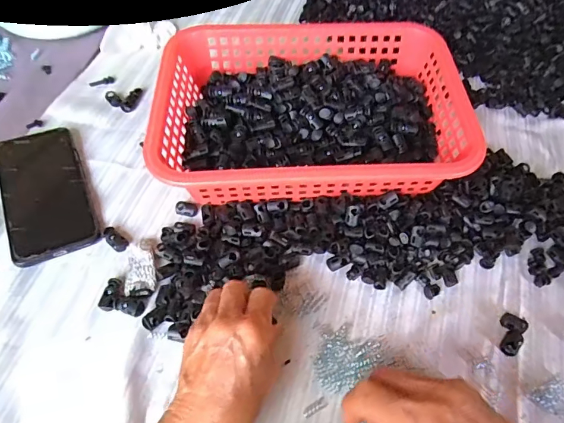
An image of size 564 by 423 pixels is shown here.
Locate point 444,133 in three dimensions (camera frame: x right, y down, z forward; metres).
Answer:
(0.162, -0.077, 0.410)

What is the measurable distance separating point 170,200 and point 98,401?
0.19 meters

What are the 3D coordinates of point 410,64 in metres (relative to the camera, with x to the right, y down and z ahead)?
(0.147, -0.168, 0.471)

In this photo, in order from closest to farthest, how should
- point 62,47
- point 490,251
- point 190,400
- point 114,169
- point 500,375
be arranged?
point 190,400 < point 500,375 < point 490,251 < point 114,169 < point 62,47

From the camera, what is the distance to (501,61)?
1.671ft

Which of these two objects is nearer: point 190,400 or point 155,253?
point 190,400

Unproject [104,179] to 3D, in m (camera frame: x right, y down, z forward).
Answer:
(-0.183, -0.033, 0.446)

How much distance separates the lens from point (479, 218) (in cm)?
38.7

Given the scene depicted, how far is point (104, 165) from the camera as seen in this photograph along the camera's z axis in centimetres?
45.6

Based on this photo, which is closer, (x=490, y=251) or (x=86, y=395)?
(x=86, y=395)

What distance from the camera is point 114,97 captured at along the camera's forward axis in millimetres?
508

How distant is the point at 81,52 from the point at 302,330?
0.47m

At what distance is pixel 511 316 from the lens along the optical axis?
0.35 meters

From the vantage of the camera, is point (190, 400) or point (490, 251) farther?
point (490, 251)

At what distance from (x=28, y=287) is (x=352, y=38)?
41.0 cm

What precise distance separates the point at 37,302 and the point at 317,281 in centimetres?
24.8

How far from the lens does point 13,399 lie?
334 millimetres

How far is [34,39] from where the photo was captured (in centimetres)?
58.0

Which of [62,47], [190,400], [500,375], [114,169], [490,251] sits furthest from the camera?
[62,47]

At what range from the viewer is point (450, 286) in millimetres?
369

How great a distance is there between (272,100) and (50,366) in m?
0.31

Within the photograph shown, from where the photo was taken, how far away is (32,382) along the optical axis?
0.34 meters

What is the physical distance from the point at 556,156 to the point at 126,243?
0.46 metres
